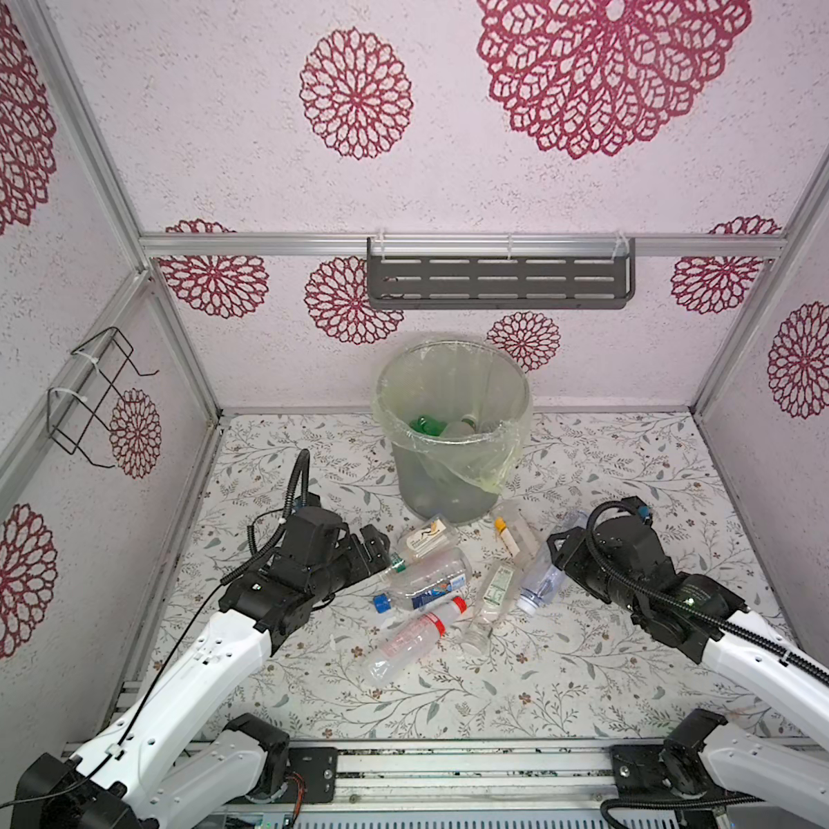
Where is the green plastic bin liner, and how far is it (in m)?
(464, 408), 1.054 m
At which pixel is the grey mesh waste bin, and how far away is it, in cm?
(453, 412), 105.6 cm
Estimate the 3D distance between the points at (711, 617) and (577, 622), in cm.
40.0
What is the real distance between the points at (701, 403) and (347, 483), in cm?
86.8
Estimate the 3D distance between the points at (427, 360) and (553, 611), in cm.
51.2
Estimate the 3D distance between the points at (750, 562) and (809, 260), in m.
0.57
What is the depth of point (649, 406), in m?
1.28
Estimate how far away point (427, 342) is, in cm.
95.0
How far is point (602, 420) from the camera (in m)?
1.22
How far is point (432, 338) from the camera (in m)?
0.96
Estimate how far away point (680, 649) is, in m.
0.56
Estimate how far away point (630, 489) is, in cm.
109.7
